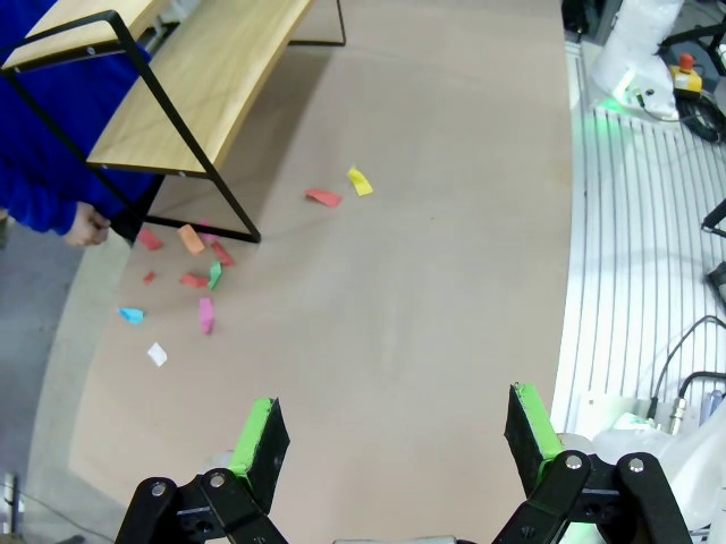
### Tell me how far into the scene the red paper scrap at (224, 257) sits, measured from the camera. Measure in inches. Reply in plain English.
Looks like 20.7 inches.

